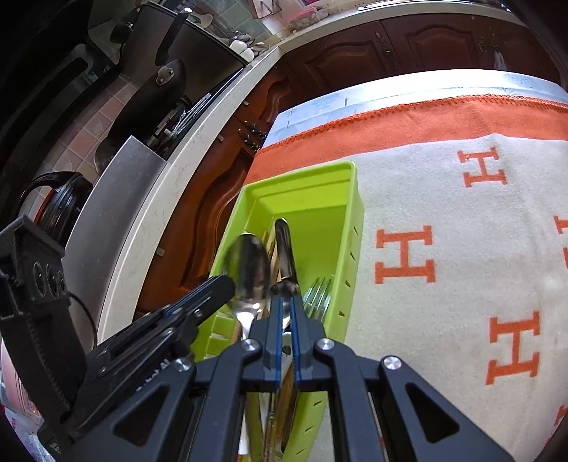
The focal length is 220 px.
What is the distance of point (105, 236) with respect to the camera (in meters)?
0.241

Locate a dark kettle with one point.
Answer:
(57, 203)

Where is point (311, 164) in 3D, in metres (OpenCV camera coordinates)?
(0.032, -0.097, 0.248)

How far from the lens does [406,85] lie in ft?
0.741

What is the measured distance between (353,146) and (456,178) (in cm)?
12.4

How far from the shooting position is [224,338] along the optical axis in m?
0.182

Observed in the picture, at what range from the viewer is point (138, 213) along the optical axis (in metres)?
0.288

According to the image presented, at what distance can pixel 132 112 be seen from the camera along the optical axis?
0.358 metres

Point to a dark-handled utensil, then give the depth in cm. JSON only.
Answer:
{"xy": [284, 245], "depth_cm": 14.1}

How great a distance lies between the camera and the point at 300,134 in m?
0.290

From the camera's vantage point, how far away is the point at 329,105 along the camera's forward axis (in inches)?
12.00

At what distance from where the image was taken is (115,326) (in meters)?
0.202

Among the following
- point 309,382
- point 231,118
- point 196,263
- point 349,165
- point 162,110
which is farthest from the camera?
point 162,110

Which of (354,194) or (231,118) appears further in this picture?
(231,118)

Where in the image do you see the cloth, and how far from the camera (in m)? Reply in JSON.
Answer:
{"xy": [444, 213], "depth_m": 0.134}

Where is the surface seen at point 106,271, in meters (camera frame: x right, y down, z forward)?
(-0.266, 0.040, 0.242)

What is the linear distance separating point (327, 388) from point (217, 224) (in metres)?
0.350

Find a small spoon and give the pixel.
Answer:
[284, 334]

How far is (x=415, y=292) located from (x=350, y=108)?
274 mm

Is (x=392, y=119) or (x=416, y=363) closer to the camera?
(x=416, y=363)

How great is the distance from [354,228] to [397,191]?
65 mm
